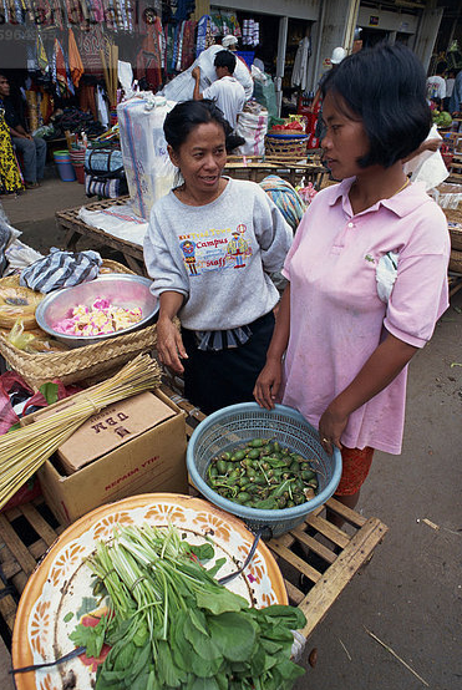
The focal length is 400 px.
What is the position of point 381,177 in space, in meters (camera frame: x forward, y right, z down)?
(1.16, 0.44, -0.48)

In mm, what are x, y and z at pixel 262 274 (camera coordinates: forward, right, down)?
(1973, 154, -348)

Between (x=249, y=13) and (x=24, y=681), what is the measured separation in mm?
11881

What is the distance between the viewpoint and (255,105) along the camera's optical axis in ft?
20.3

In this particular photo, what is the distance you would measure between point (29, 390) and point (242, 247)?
1.11m

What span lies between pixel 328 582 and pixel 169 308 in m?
1.20

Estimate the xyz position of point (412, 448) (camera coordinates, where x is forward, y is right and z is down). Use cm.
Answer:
(289, 132, 76)

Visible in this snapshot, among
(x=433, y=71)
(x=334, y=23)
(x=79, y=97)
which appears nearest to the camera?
(x=79, y=97)

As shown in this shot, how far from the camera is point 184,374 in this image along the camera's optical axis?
7.81 ft

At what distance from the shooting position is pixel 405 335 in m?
1.12

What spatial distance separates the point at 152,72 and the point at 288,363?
28.8 ft

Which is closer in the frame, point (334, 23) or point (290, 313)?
point (290, 313)

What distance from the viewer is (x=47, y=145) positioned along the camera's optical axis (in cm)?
872

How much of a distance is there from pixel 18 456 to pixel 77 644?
0.54 m

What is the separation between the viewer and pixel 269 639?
90 cm

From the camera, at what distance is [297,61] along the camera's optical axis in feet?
35.6

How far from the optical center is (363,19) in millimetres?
11842

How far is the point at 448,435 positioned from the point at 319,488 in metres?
2.13

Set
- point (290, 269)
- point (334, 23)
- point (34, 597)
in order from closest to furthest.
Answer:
1. point (34, 597)
2. point (290, 269)
3. point (334, 23)

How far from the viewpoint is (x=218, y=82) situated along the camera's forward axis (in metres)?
5.42

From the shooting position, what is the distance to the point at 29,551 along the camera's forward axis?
126cm

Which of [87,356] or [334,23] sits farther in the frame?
[334,23]

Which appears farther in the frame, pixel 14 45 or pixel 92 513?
pixel 14 45
